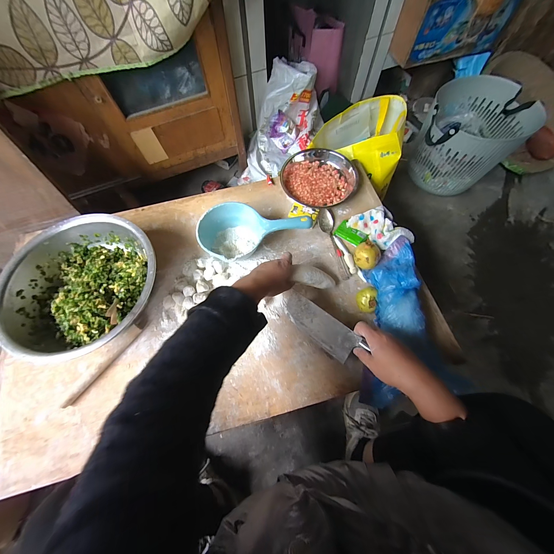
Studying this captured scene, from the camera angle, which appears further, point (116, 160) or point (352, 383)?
point (116, 160)

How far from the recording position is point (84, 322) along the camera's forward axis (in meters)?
0.470

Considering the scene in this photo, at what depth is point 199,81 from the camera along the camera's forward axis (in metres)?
0.769

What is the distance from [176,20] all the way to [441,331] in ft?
2.960

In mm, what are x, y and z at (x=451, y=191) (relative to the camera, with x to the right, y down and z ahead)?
(724, -356, 977)

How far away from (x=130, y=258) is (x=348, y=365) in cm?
58.1

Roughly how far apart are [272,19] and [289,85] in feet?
2.210

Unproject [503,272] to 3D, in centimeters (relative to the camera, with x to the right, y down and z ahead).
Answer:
(90.8, -1.6, 94.3)

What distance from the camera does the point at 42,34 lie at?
50.4cm

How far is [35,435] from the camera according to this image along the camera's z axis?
467 mm

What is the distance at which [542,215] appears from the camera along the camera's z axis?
1.002m

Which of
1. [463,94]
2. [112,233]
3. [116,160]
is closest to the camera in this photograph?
[112,233]

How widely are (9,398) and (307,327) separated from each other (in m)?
0.636

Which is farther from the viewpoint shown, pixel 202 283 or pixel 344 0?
pixel 344 0

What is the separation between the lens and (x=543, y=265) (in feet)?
3.035

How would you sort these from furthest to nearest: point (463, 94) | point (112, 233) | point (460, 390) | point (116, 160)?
point (463, 94) > point (116, 160) > point (112, 233) > point (460, 390)

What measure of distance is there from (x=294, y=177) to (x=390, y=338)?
1.684 ft

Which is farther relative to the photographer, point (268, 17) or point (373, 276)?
point (268, 17)

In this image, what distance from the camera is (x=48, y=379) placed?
490mm

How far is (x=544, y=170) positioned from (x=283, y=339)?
4.587ft

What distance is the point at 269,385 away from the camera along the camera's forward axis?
487 millimetres

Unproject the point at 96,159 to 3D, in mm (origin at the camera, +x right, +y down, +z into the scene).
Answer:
(-605, -393, 789)

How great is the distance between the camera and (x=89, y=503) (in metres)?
0.166
